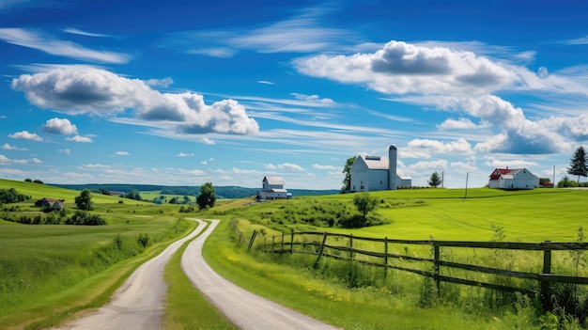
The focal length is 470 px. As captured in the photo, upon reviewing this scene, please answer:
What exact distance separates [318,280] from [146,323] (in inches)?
395

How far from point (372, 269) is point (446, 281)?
17.1ft

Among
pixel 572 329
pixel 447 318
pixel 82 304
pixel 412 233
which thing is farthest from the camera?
pixel 412 233

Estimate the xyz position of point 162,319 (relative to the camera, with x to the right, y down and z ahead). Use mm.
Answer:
(-4057, 4736, 14555)

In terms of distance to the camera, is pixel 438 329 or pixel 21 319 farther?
pixel 21 319

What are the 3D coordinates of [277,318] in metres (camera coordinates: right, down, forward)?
(-0.50, 4.61, 14.26)

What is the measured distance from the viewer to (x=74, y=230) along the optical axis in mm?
60344

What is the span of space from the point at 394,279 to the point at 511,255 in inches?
186

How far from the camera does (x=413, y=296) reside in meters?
16.2

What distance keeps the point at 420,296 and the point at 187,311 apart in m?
7.75

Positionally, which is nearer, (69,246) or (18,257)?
(18,257)

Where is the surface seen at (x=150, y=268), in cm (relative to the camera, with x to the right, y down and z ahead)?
(-958, 691, 3167)

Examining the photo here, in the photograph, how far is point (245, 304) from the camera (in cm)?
1686

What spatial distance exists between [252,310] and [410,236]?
45.1 meters

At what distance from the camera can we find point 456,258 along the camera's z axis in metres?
16.8

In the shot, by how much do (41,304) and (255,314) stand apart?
1039cm

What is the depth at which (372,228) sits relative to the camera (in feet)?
256

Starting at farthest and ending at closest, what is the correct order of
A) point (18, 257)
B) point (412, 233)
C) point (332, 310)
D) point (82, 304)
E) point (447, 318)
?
point (412, 233), point (18, 257), point (82, 304), point (332, 310), point (447, 318)

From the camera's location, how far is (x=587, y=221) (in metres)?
71.8

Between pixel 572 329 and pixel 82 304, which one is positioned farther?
pixel 82 304

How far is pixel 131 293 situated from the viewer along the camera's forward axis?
20.9 m

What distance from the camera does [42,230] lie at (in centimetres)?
5781

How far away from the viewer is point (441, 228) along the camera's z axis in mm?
71812
